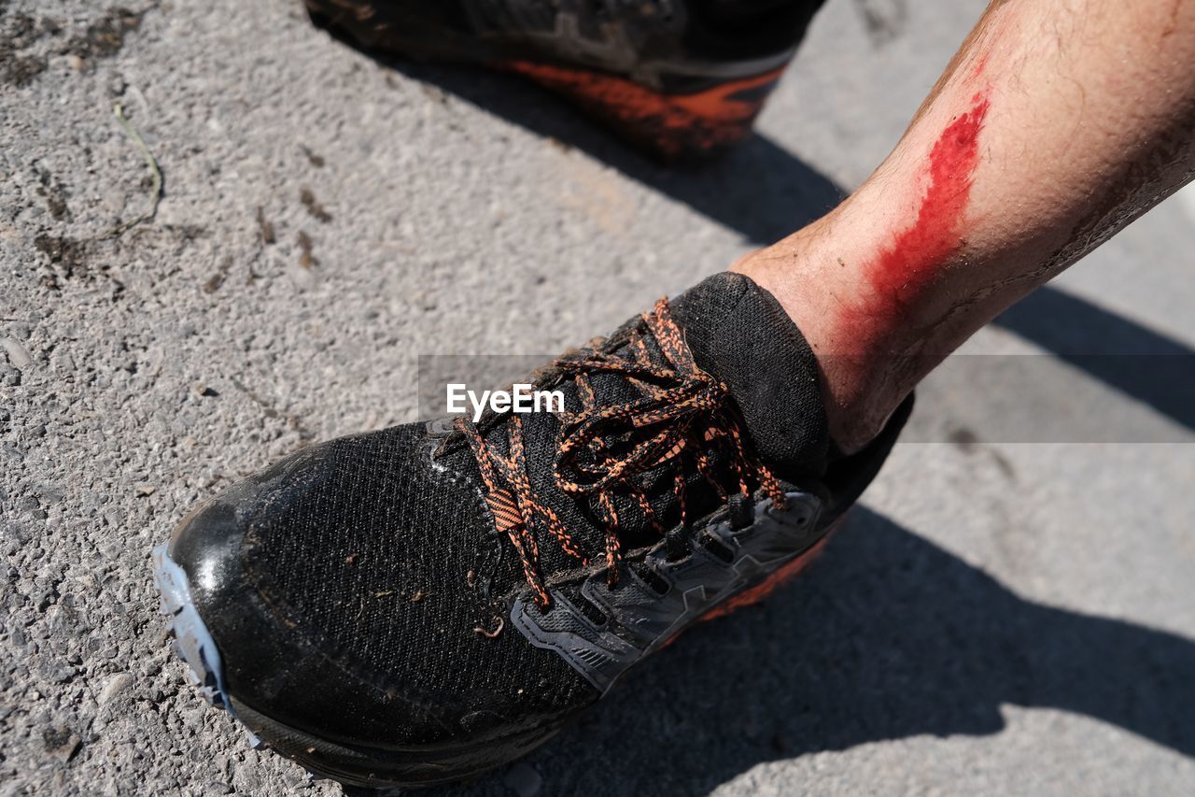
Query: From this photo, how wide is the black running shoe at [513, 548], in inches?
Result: Approx. 4.2 inches
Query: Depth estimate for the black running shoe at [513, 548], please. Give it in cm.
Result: Approx. 41.3 centimetres
